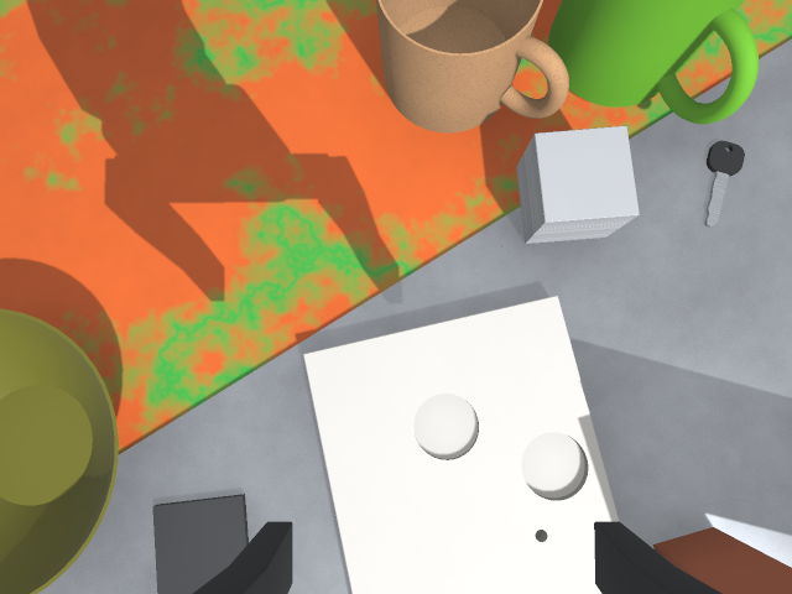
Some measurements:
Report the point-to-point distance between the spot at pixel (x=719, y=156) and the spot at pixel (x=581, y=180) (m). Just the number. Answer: 0.104
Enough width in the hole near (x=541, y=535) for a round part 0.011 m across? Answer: nope
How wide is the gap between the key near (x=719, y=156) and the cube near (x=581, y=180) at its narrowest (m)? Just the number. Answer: 0.055
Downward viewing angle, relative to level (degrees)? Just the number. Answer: 82
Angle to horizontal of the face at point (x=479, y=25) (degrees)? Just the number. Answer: 0
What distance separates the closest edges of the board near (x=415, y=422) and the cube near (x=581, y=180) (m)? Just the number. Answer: 0.031
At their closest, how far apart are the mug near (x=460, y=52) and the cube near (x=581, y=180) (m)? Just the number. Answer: 0.014
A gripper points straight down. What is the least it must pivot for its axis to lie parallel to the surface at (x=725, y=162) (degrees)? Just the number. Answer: 90
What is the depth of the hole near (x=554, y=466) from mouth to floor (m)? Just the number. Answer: 0.005
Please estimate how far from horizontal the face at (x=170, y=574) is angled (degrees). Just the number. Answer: 0
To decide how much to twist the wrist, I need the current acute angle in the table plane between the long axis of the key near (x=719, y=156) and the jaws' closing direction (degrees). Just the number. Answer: 72
